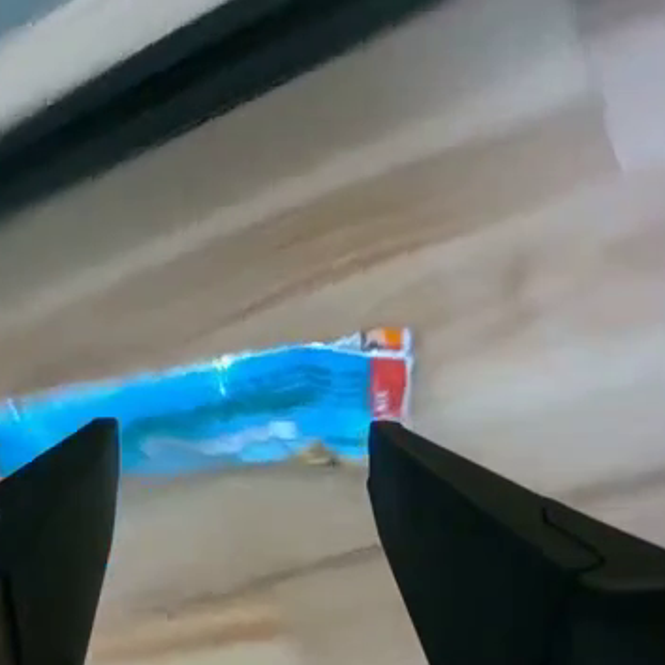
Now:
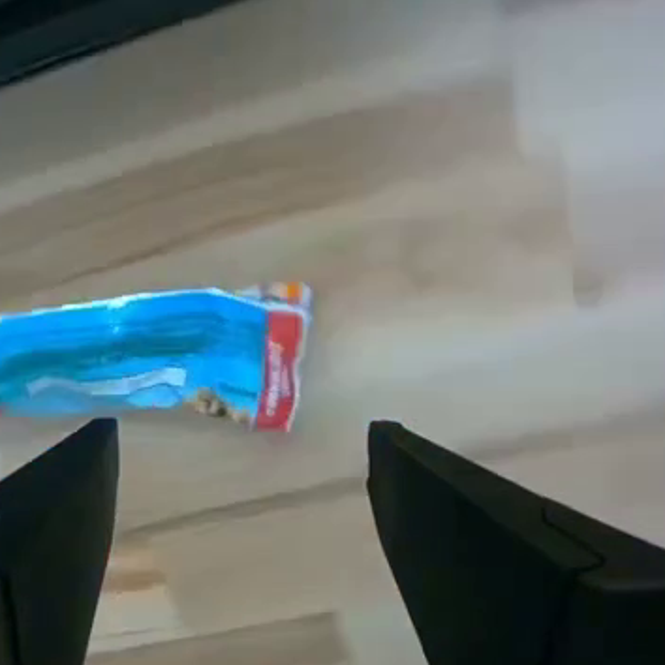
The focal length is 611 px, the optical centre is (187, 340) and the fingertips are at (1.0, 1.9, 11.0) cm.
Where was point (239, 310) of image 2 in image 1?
[341, 361]
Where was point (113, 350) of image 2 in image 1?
[222, 409]
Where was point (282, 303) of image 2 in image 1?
[384, 350]
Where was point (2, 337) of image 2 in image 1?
[120, 403]
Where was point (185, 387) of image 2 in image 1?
[294, 440]
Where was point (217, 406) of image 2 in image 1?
[326, 456]
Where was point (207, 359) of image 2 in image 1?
[314, 411]
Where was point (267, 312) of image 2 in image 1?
[370, 360]
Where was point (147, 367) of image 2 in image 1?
[256, 422]
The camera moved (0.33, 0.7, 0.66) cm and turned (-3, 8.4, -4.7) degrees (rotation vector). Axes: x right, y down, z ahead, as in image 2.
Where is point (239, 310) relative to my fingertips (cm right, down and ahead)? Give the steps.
In image 1: (341, 361)
Lens distortion: small
Without the rotation = (341, 361) rotated by (3, -8.4, 4.7) degrees = (248, 337)
Parallax in y = 337 - 310 = 27 px
Pixels from centre = 337 - 340 = -3 px
Depth = (focal length * move down - pixels from centre * move ahead) / parallax = (611 * 0.7 - (-3) * 0.66) / 27 = (427.7 - (-1.98)) / 27 = 429.68 / 27 = 15.9 cm
Right of the camera = (x - centre x) * depth / focal length = (239 - 187) * 15.9 / 611 = 1.4 cm
Down from the camera = (y - centre y) * depth / focal length = (310 - 340) * 15.9 / 611 = -0.8 cm
From the fingertips = (right, down, depth) - fingertips = (1.4, -0.8, 15.9) - (1.0, 1.9, 11.0) = (0.4, -2.7, 4.9) cm
Between the fingers? no
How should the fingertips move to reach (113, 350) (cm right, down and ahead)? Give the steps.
In image 1: (222, 409)
Lens distortion: small
Without the rotation = (222, 409) rotated by (3, -8.4, 4.7) degrees = (128, 376)
Parallax in y = 376 - 350 = 26 px
Pixels from centre = 376 - 340 = 36 px
Depth = (focal length * move down - pixels from centre * move ahead) / parallax = (611 * 0.7 - 36 * 0.66) / 26 = (427.7 - 23.76) / 26 = 403.94 / 26 = 15.5 cm
Right of the camera = (x - centre x) * depth / focal length = (113 - 187) * 15.5 / 611 = -1.9 cm
Down from the camera = (y - centre y) * depth / focal length = (350 - 340) * 15.5 / 611 = 0.3 cm
From the fingertips = (right, down, depth) - fingertips = (-1.9, 0.3, 15.5) - (1.0, 1.9, 11.0) = (-2.9, -1.6, 4.5) cm
Between the fingers? no
